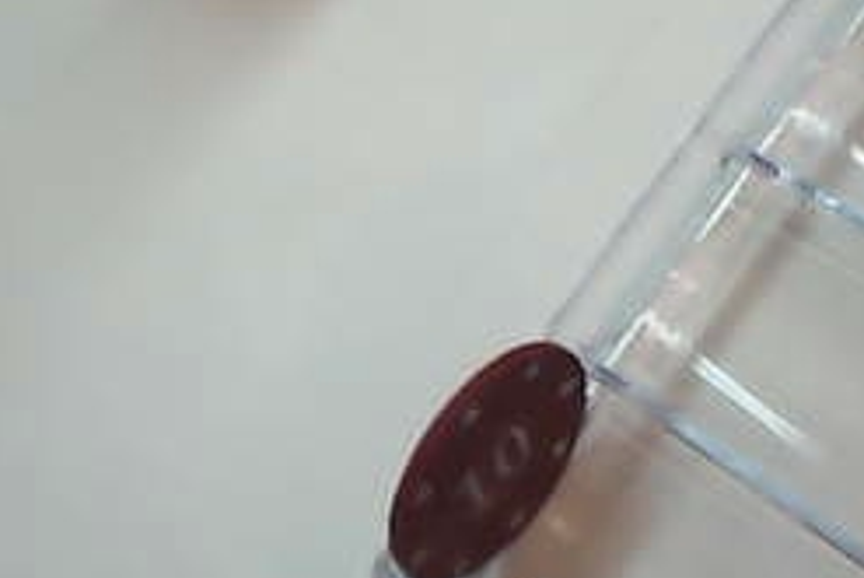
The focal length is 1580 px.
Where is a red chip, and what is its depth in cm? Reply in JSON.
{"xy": [491, 453], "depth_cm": 22.0}
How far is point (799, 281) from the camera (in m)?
0.244
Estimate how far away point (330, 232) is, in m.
0.272
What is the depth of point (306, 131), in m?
0.282
